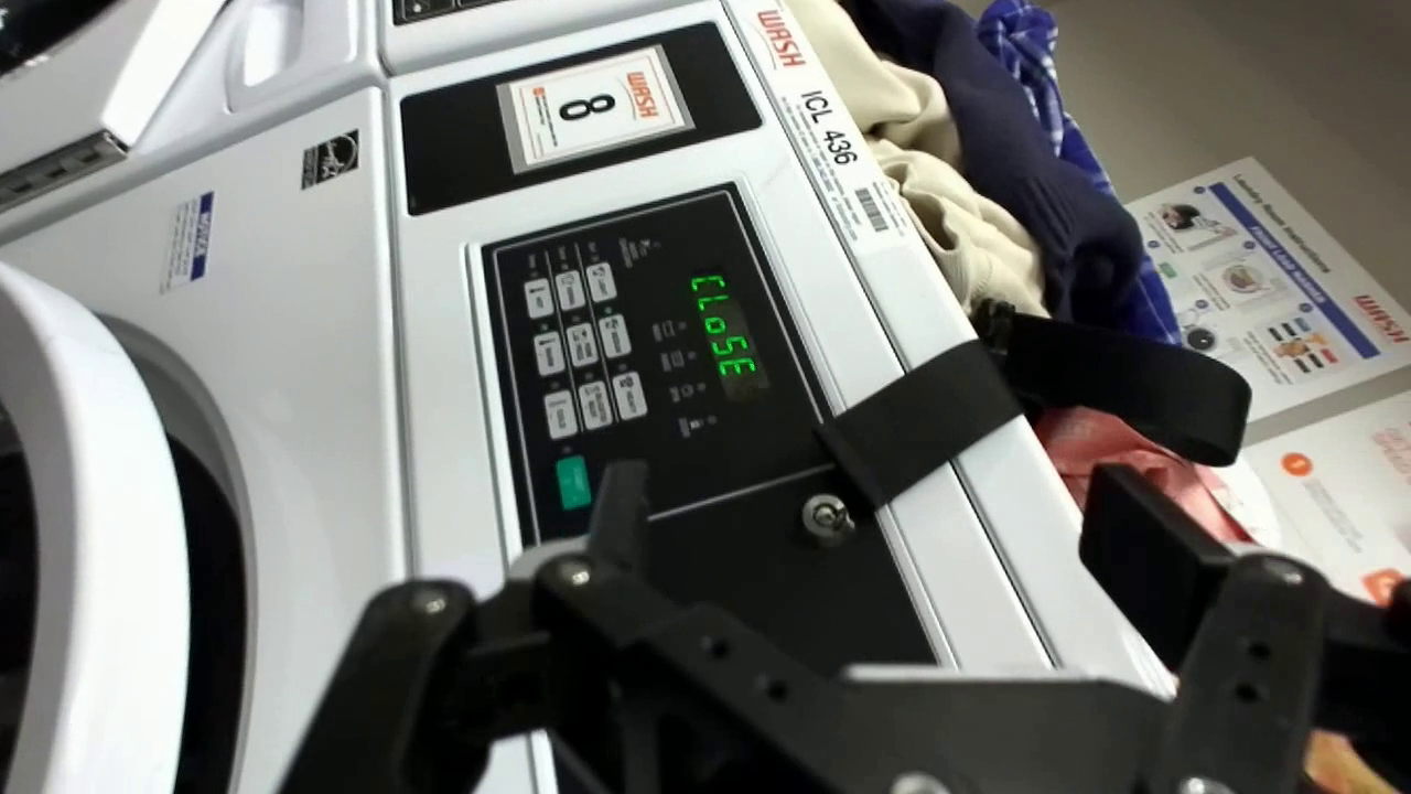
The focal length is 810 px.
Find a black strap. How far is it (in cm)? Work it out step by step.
Location: (926, 420)
Endpoints: (893, 382), (946, 462)
Span in pixels = √((946 − 893)² + (462 − 382)²) = 96 px
Physical span ≈ 3.9 cm
Distance = focal length × physical span ÷ span in pixels = 810 × 3.9 ÷ 96 = 32.9 cm
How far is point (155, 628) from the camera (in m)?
0.300
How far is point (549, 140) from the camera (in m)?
0.459
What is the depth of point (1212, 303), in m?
1.262
